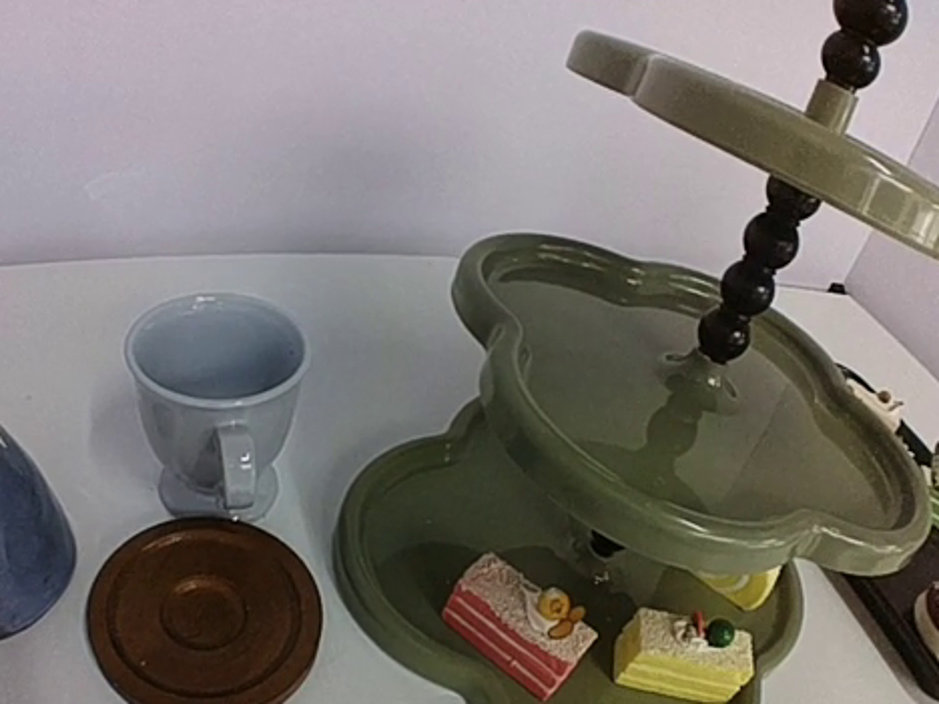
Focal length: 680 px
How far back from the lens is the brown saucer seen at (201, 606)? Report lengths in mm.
300 mm.

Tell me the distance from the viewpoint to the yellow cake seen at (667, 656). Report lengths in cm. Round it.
30 cm.

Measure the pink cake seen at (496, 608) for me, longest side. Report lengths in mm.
63 mm.

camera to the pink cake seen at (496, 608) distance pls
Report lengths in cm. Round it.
30 cm.

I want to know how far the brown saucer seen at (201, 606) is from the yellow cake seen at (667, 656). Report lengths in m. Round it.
0.22 m.

